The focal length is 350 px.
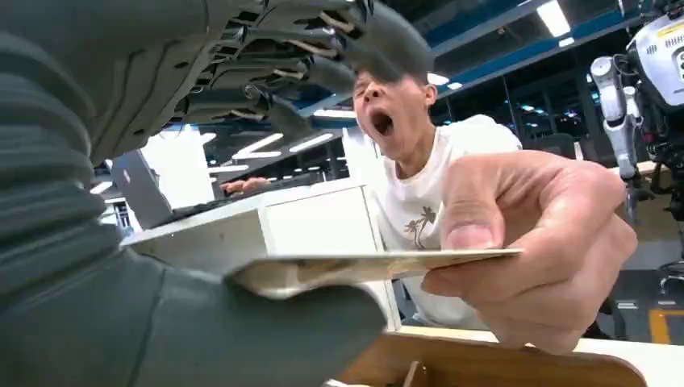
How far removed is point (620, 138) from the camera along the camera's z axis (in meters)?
1.843

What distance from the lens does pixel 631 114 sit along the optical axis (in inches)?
71.36

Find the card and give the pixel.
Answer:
[372,268]
